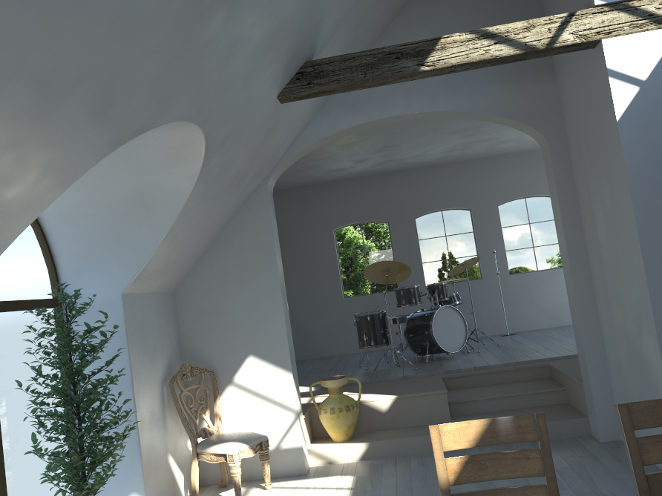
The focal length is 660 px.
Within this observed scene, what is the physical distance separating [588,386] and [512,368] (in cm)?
158

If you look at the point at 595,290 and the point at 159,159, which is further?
the point at 595,290

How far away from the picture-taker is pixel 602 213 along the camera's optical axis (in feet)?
17.2

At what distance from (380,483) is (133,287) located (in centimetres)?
255

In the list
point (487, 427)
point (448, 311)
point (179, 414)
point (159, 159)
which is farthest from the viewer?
point (448, 311)

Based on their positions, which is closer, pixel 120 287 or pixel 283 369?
pixel 120 287

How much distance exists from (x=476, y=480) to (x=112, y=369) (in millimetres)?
2821

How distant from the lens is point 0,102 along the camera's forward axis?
7.98 ft

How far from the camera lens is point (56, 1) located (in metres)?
2.32

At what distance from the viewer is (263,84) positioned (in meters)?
4.52

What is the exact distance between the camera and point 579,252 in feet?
19.1

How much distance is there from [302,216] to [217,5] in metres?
8.10

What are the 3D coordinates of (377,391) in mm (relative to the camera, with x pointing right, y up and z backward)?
(492, -1532, -7057)

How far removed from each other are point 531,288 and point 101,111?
9.06 metres

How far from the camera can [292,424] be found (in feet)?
19.8

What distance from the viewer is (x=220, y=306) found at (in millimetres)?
6147

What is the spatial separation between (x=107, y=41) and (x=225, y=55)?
3.55 feet

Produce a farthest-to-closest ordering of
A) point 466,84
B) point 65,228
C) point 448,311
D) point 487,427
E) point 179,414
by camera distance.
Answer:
point 448,311, point 466,84, point 179,414, point 65,228, point 487,427

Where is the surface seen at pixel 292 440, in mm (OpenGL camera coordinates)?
(-356, -1754, -6016)

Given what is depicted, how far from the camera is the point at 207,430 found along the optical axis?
577 cm

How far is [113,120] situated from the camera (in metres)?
3.19

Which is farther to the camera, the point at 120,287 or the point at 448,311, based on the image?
the point at 448,311

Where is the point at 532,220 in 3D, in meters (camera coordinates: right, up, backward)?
(3.35, 0.46, -11.04)
